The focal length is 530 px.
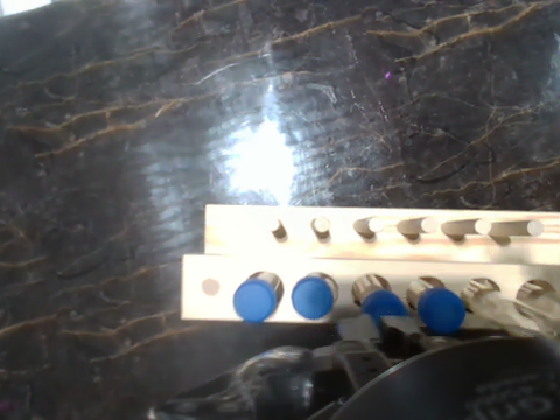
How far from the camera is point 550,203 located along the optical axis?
1.187 ft

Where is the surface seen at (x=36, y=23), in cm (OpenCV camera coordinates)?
(-16.9, -12.9, 37.1)

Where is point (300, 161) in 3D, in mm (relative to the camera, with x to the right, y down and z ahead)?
(14, -34, 365)

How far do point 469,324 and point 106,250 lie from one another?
23.9cm

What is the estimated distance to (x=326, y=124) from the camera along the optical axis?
0.365 metres

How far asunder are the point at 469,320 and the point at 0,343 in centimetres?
30.8

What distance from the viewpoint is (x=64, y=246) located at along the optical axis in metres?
0.368

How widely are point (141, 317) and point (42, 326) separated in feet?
0.225

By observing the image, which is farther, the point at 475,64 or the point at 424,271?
the point at 475,64

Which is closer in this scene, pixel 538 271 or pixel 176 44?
pixel 538 271

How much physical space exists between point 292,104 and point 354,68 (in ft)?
0.162

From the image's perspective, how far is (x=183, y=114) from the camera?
0.367m

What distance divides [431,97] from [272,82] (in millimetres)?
110

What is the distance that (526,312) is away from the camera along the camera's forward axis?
0.257 m

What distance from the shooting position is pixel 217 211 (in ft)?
1.182

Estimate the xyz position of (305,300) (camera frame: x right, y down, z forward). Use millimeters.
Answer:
(12, 44, 255)

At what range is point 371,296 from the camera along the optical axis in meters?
0.256

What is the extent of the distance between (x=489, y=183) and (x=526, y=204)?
0.095ft

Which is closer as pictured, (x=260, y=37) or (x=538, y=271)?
(x=538, y=271)

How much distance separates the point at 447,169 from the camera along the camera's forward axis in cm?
36.3

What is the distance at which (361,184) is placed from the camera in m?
0.364
